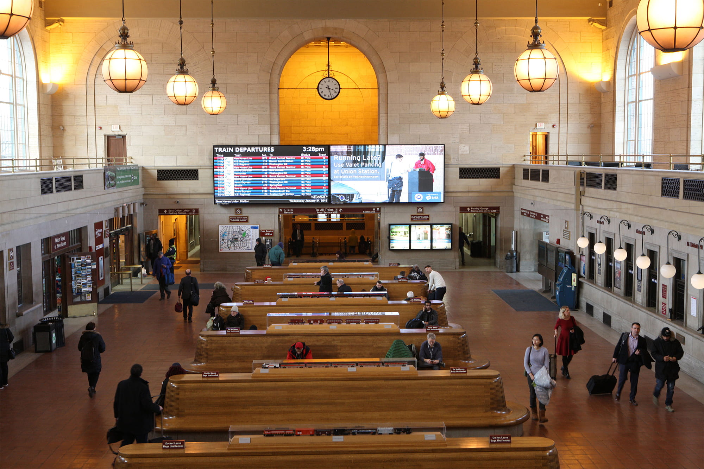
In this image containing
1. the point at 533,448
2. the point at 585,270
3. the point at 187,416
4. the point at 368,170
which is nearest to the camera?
the point at 533,448

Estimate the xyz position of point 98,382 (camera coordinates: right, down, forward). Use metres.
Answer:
(-4.43, 2.60, 11.51)

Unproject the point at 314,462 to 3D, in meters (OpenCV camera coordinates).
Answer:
(-0.37, 2.24, 6.47)

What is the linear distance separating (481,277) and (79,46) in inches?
649

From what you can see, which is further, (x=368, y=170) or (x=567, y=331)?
(x=368, y=170)

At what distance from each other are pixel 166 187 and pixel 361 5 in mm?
9653

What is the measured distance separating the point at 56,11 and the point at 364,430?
71.8ft

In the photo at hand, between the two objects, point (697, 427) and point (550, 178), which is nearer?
point (697, 427)

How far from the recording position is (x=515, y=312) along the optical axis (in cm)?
1711

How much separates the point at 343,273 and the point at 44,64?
569 inches

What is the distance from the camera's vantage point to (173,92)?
52.3 ft

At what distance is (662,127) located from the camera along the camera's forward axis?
19578mm

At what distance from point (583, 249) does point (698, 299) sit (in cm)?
575

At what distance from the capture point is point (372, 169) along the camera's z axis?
2334 centimetres

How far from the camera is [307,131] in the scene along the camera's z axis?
31.8m

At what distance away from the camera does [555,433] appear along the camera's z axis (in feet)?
30.4

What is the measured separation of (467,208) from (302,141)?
10588 millimetres

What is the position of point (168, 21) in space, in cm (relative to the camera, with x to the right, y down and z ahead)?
(-662, -766, 2366)

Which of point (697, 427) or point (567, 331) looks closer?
point (697, 427)

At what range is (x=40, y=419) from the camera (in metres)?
9.84

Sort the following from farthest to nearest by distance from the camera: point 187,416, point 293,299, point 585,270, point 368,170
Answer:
1. point 368,170
2. point 585,270
3. point 293,299
4. point 187,416

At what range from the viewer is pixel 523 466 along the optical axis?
646 centimetres

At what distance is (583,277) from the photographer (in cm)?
1750
